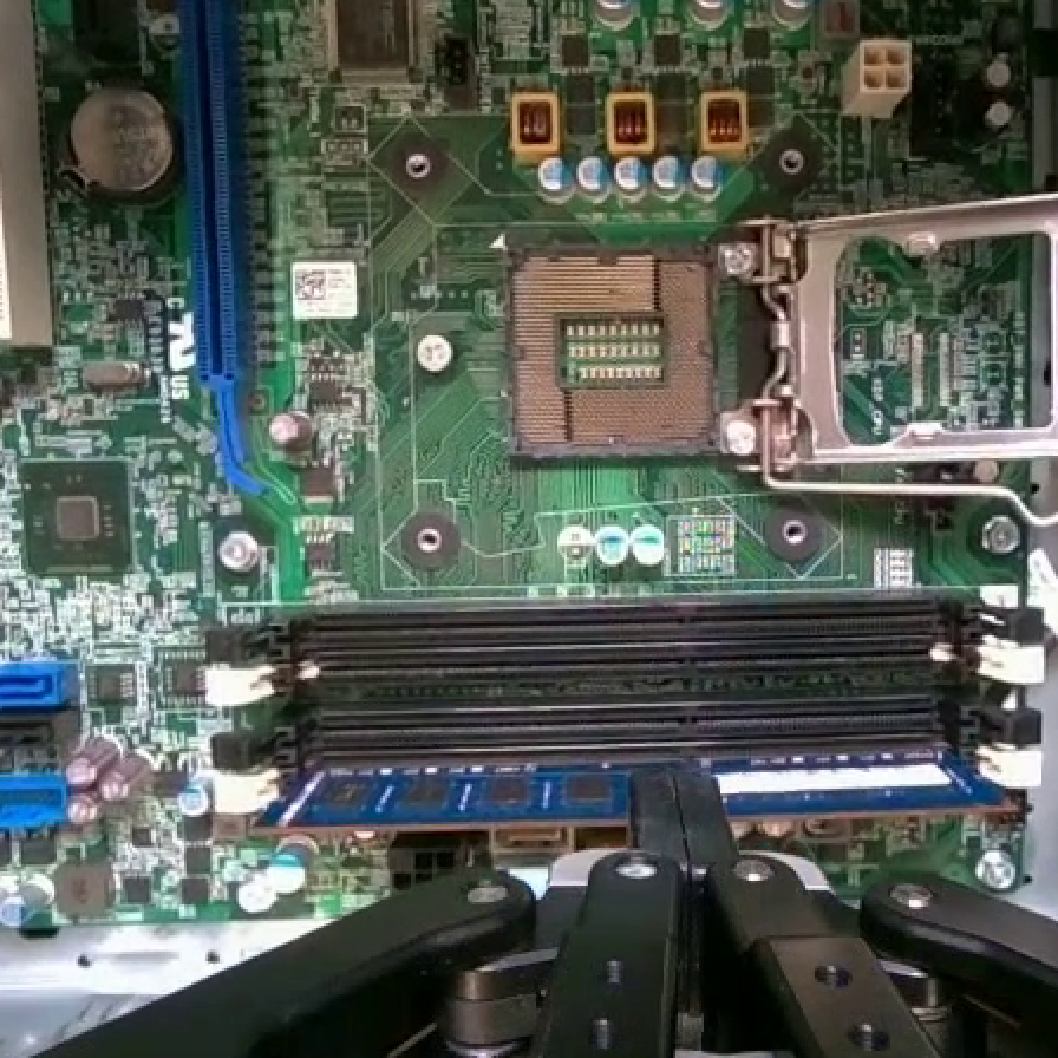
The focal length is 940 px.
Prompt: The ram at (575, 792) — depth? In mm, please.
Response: about 180 mm

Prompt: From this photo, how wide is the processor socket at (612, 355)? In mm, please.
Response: about 40 mm

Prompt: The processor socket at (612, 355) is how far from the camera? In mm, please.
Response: about 189 mm

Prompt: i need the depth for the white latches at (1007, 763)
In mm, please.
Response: about 180 mm

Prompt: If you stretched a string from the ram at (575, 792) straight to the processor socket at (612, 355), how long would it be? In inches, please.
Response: about 3.4 in

